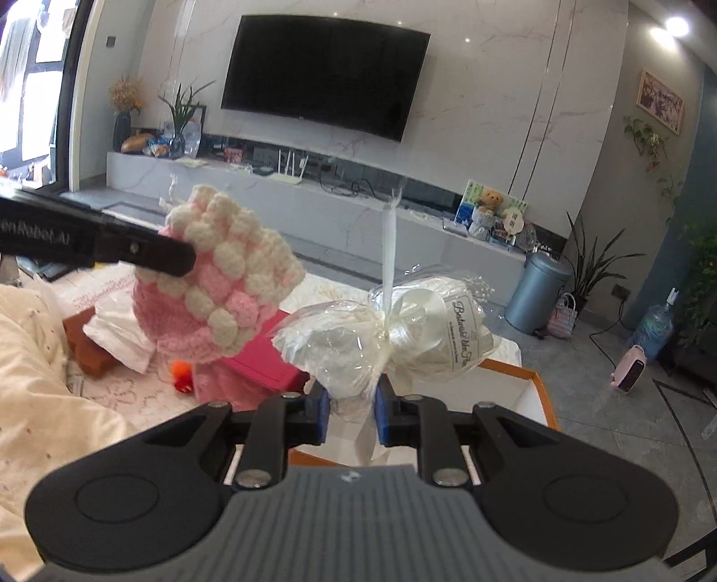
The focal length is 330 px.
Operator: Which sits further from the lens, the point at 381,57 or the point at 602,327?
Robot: point at 602,327
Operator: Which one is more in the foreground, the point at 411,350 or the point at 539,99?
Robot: point at 411,350
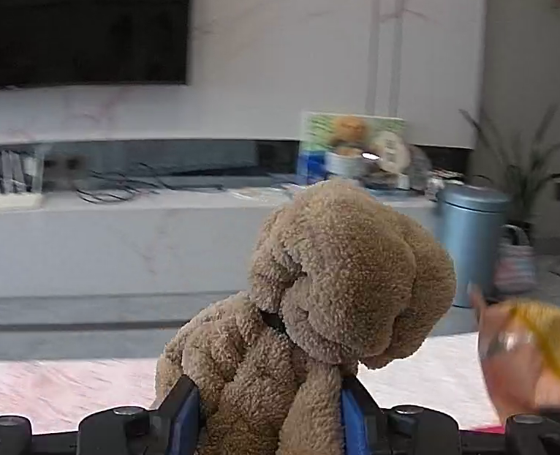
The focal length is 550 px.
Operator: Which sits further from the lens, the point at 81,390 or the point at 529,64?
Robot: point at 529,64
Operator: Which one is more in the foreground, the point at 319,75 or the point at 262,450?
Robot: point at 262,450
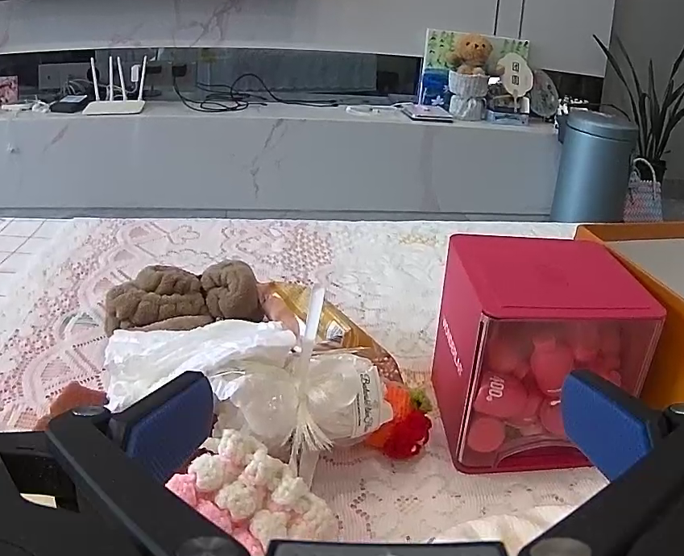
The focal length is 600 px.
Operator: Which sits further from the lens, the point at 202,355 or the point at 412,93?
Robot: point at 412,93
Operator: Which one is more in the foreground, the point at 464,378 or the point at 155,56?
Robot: point at 464,378
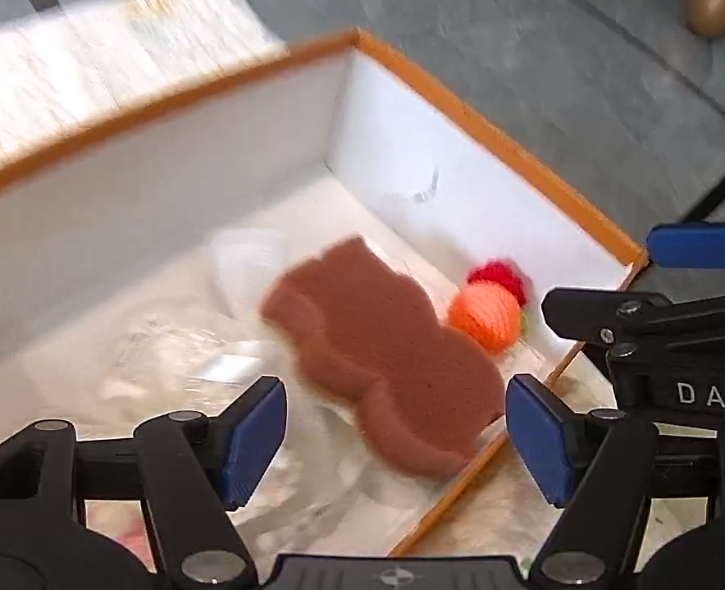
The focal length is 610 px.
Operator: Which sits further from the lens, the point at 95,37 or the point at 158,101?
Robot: point at 95,37
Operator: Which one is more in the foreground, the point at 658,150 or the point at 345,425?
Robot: point at 345,425
